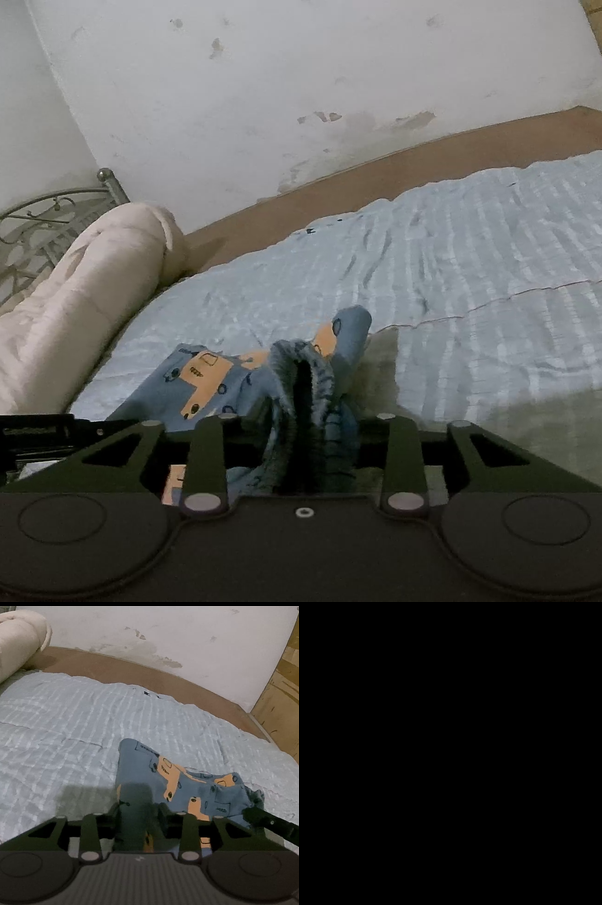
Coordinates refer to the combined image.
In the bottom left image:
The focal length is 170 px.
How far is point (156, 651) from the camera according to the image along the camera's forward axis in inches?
43.03

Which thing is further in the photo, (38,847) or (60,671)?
(60,671)

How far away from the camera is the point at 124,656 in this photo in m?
1.118

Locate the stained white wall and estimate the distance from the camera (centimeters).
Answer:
(162, 634), 100.3 centimeters

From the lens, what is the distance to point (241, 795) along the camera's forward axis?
0.212 meters

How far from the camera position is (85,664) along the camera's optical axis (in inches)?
29.88

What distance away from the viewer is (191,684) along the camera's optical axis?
1.171 meters

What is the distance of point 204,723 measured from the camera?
47.7cm

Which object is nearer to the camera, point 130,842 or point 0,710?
point 130,842

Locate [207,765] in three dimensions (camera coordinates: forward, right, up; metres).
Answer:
(0.336, 0.119, -0.020)

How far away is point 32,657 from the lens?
476mm

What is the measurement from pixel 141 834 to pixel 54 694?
1.220 feet

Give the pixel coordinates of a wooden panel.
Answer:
[295,686]

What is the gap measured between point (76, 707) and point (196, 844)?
13.73 inches

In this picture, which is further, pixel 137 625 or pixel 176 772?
pixel 137 625

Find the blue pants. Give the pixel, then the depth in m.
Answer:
[185, 780], 0.229 m

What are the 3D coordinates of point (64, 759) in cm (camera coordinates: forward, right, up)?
(22.8, -12.3, -0.4)

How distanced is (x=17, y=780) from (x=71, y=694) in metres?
0.265

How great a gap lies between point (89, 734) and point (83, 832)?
236mm

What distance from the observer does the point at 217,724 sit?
495 millimetres
